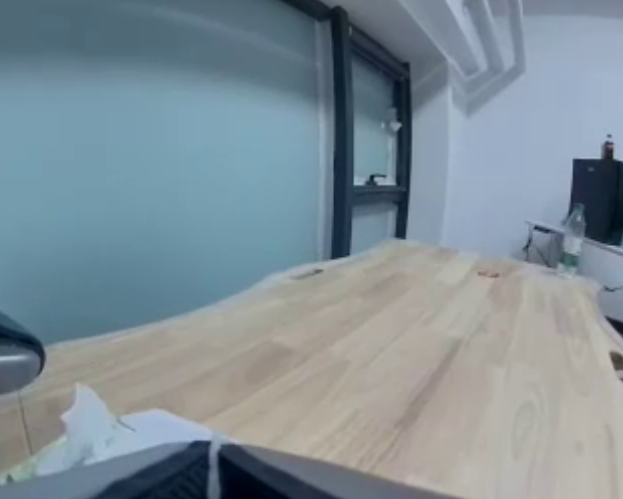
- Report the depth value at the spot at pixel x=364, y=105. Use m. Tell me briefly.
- It's about 1.76 metres away.
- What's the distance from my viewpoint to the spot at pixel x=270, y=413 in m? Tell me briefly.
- It's 0.29 metres away.
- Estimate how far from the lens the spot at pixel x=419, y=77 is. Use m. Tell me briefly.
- Roughly 2.03 metres.
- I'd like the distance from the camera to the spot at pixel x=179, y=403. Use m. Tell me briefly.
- 0.28 metres from the camera.
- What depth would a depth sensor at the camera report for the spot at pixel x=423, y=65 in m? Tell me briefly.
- The spot at pixel x=423, y=65 sits about 1.99 metres away.
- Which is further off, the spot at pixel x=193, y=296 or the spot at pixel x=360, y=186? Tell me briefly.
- The spot at pixel x=360, y=186 is further.
